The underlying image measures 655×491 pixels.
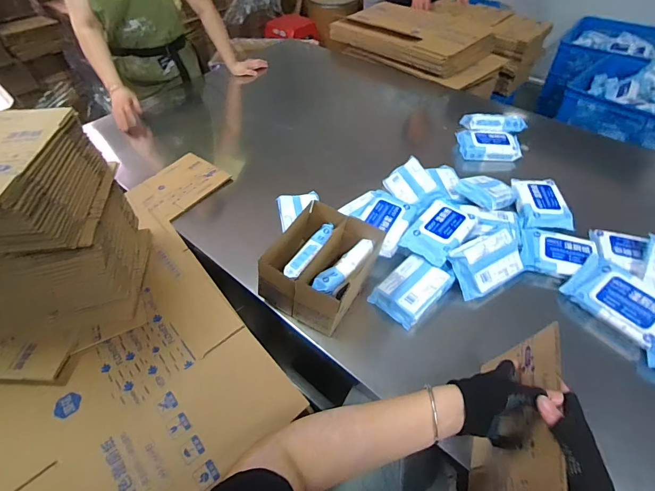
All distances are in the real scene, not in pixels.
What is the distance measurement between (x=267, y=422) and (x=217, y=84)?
1748 mm

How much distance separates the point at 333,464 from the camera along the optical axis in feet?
1.271

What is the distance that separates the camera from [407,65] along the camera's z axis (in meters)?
1.502

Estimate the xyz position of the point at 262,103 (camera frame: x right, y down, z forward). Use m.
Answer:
(-0.299, -0.652, 1.656)

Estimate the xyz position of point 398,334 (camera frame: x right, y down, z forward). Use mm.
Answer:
(144, 181, 733)

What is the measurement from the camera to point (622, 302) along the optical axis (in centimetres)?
69.3

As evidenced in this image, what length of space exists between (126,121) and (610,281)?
142.9 cm

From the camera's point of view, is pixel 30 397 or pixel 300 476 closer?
pixel 300 476

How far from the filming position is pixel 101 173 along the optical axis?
575 millimetres

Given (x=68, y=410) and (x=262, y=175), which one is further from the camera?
(x=262, y=175)

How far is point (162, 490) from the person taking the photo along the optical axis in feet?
1.523

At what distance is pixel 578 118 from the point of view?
6.872ft

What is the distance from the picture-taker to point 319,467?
385 mm

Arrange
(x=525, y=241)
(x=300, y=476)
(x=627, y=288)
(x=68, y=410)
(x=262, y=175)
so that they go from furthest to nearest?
(x=262, y=175), (x=525, y=241), (x=627, y=288), (x=68, y=410), (x=300, y=476)

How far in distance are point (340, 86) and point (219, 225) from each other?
2.854ft

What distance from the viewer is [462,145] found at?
1085 millimetres

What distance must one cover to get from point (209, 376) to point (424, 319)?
0.433 metres

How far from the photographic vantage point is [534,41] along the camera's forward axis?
1767 mm

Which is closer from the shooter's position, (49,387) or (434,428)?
(434,428)

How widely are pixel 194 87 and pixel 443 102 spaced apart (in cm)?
169.5

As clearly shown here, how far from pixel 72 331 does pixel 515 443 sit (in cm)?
68.2

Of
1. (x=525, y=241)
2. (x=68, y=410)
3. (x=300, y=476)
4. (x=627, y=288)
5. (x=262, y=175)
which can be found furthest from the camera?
(x=262, y=175)

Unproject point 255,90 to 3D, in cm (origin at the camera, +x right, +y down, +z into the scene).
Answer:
(-32.1, -69.6, 162.3)
